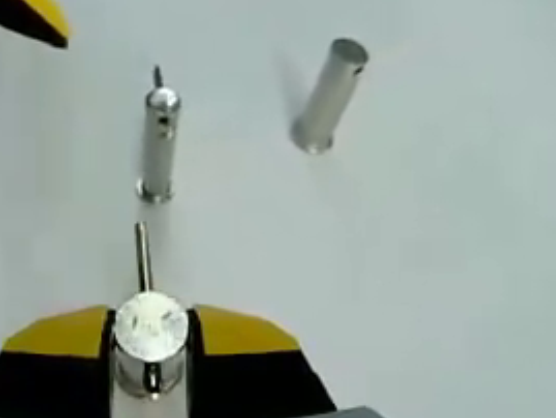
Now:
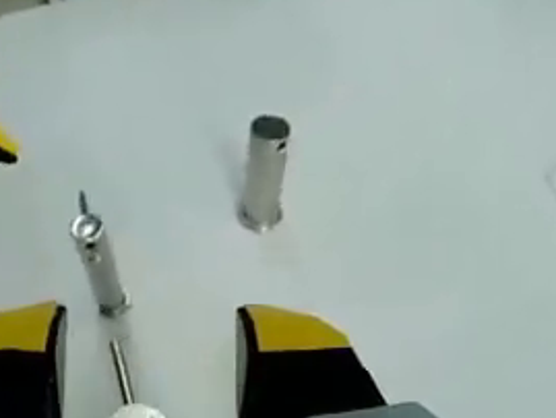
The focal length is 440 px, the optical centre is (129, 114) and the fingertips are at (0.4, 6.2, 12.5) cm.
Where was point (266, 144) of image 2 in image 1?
[344, 66]
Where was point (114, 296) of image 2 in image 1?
[160, 183]
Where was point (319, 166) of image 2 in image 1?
[368, 112]
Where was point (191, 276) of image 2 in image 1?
[238, 182]
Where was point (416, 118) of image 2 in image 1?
[465, 92]
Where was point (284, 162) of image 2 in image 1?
[352, 90]
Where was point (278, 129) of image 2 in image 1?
[357, 54]
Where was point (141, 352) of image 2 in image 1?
[170, 248]
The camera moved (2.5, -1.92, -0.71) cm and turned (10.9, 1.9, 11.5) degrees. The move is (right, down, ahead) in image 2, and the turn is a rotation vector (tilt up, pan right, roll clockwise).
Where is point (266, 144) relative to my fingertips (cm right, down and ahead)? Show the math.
In image 1: (344, 66)
Lens distortion: too large to triangulate
Estimated depth ≈ 19.6 cm
Right of the camera ≈ 6.4 cm
Down from the camera ≈ 1.4 cm
From the fingertips = (right, down, depth) − fingertips = (6.4, 1.4, 19.6) − (0.4, 6.2, 12.5) = (6.0, -4.8, 7.1) cm
Between the fingers? no
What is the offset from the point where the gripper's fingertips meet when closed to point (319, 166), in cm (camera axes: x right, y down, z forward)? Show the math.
In image 1: (368, 112)
Lens distortion: too large to triangulate
Estimated depth ≈ 26.1 cm
Right of the camera ≈ 12.1 cm
Down from the camera ≈ 3.3 cm
From the fingertips = (right, down, depth) − fingertips = (12.1, 3.3, 26.1) − (0.4, 6.2, 12.5) = (11.7, -2.9, 13.6) cm
Between the fingers? no
